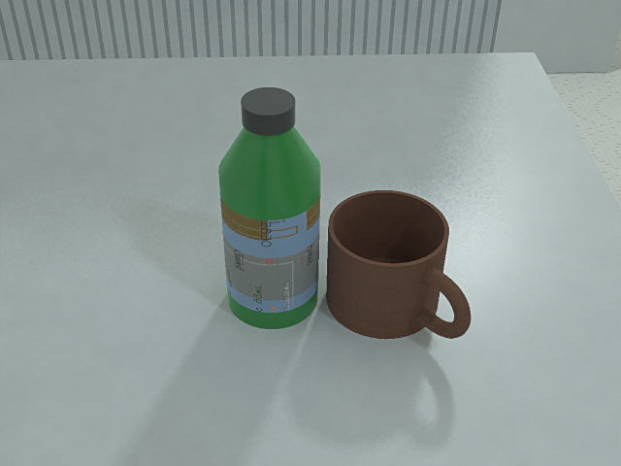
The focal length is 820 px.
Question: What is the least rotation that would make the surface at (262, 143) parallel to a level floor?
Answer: around 61 degrees

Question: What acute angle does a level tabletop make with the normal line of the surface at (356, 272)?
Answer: around 0 degrees

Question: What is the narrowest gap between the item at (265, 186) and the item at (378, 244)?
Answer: around 5 mm

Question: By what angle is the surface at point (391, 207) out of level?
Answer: around 90 degrees

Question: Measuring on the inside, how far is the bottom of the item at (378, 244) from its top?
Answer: around 56 mm

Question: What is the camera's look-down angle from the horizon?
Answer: around 40 degrees

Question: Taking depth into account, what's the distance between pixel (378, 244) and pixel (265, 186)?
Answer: around 132 mm

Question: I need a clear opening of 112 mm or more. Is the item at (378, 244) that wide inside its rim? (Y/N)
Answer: N

